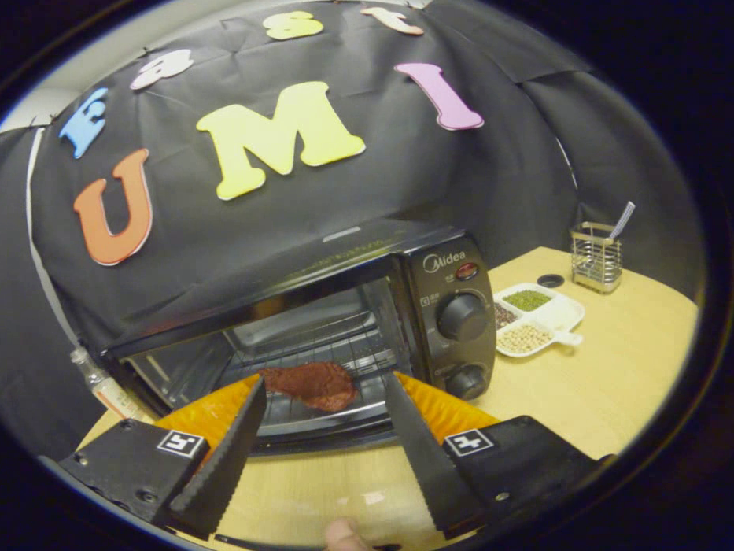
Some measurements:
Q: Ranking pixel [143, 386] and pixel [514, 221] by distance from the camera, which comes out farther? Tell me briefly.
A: Of the two, pixel [143, 386] and pixel [514, 221], the farther is pixel [514, 221].
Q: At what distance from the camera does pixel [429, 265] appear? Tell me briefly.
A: Pixel [429, 265] sits 13.9 centimeters from the camera.
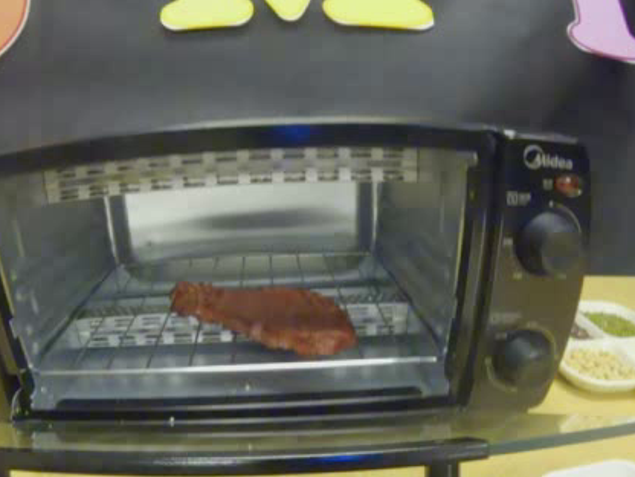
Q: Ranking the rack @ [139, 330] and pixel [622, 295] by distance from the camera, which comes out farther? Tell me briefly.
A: Of the two, the rack @ [139, 330] and pixel [622, 295], the farther is pixel [622, 295].
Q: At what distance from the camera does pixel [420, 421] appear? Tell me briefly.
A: Pixel [420, 421] sits 24.9 centimeters from the camera.
